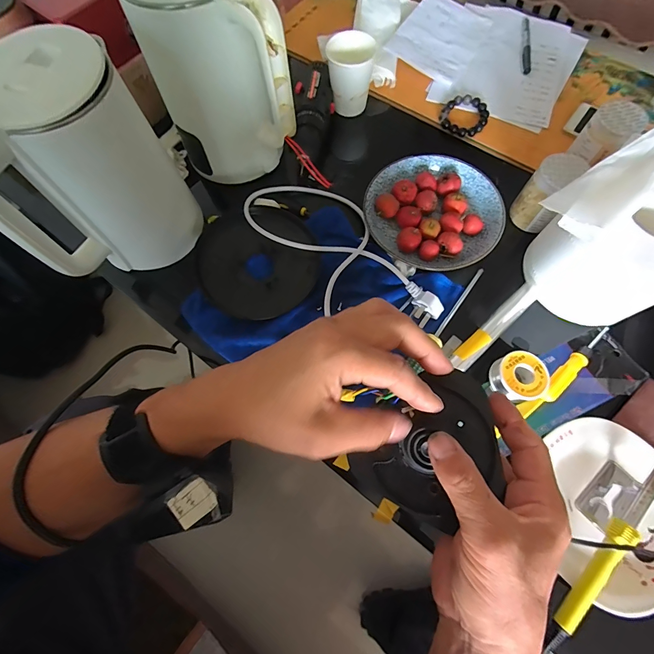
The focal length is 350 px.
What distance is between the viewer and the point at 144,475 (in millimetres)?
224

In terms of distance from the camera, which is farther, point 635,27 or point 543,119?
point 635,27

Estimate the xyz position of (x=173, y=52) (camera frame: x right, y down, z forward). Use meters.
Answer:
(-0.163, -0.291, 0.369)

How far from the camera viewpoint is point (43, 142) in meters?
0.288

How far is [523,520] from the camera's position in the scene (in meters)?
0.207

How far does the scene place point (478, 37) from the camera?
1.920 ft

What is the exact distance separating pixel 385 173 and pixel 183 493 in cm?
44.2

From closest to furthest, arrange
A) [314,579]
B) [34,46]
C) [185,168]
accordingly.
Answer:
[34,46] < [185,168] < [314,579]

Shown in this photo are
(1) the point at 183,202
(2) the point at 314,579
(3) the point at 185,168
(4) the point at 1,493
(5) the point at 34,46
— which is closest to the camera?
(4) the point at 1,493

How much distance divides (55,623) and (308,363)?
15.40 inches

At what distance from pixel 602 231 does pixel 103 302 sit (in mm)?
985

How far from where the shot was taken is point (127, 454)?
0.217 m

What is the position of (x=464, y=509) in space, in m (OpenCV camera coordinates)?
(0.079, 0.105, 0.200)

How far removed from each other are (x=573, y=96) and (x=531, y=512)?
2.075 ft

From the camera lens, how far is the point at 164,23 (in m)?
0.341

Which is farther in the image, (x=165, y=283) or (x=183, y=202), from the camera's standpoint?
(x=165, y=283)

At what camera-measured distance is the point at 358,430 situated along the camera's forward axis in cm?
20.8

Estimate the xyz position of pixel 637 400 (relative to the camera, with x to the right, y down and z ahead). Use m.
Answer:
(0.343, 0.081, 0.385)

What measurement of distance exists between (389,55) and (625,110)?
1.126ft

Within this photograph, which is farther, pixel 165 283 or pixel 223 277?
pixel 165 283

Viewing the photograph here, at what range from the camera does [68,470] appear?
0.714 feet

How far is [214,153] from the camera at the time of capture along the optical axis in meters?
0.479

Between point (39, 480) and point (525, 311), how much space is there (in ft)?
1.609
